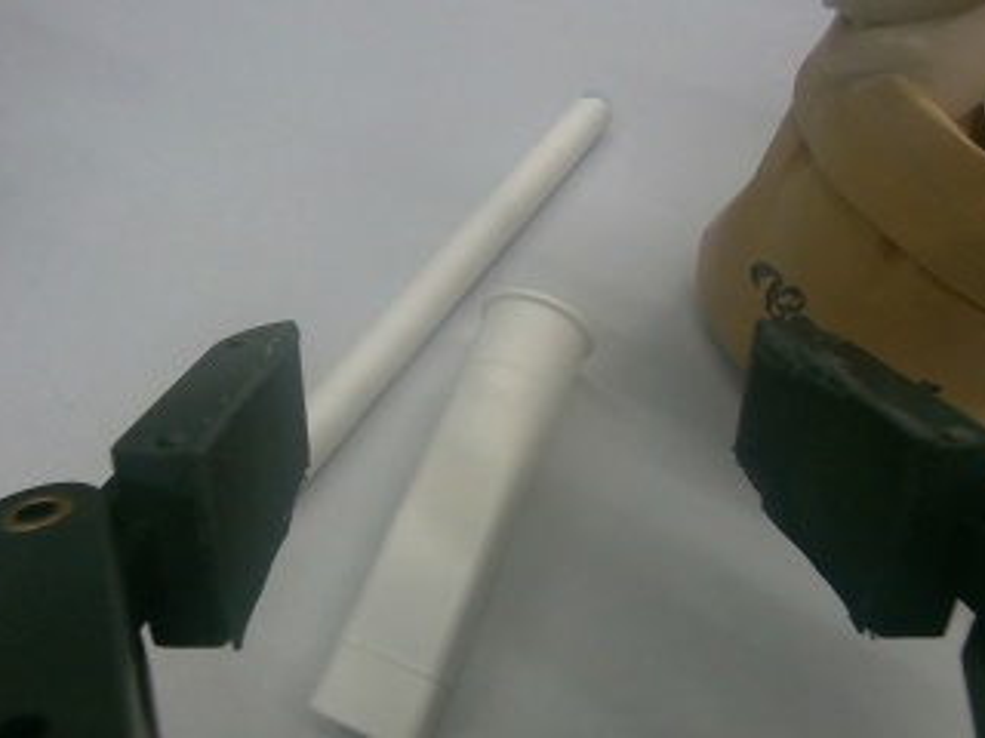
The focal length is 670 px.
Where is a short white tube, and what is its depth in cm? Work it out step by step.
Position in the image: (383, 684)
Edges: (407, 494), (502, 536)
Span in the image = √((502 - 407)² + (536 - 494)²) = 104 px
Real span ≈ 1.9 cm
Depth = focal length × real span / span in the image = 670 × 1.9 / 104 = 12.2 cm
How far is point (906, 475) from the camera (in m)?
0.07
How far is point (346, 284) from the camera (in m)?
0.18
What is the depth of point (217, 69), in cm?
22.8
